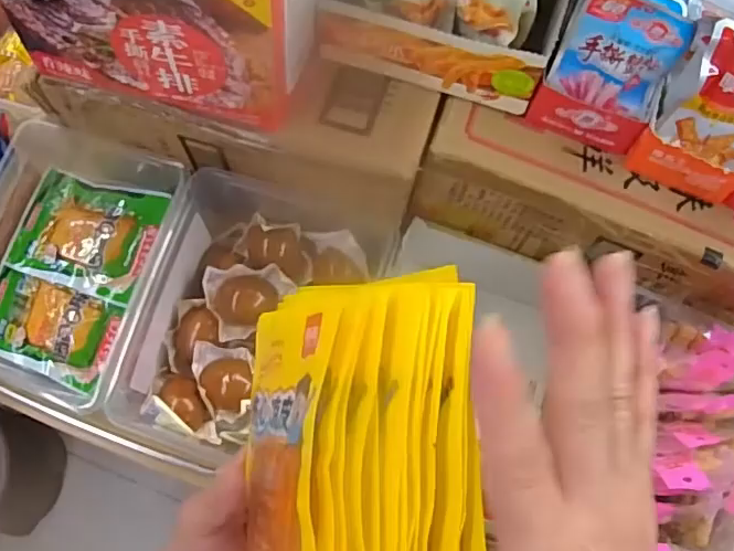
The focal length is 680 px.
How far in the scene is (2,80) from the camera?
1.761ft

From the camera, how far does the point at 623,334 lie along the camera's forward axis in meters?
0.216

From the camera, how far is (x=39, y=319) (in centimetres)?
50.0

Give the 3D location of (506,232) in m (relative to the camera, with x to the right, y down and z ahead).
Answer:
(0.101, -0.031, 0.486)

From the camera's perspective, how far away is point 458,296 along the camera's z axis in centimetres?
27.6

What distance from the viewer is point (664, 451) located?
455 mm

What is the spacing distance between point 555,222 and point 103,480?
1.020 meters

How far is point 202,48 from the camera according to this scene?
0.343m

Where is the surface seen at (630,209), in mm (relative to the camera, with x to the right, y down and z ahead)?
(174, -44, 423)

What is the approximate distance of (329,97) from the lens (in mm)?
423

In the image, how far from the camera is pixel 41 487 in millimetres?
1162

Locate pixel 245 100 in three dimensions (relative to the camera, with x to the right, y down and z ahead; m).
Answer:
(-0.071, -0.103, 0.387)

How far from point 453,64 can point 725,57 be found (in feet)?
0.538

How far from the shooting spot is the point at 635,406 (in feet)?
0.745

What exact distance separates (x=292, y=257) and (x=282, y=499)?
260 millimetres
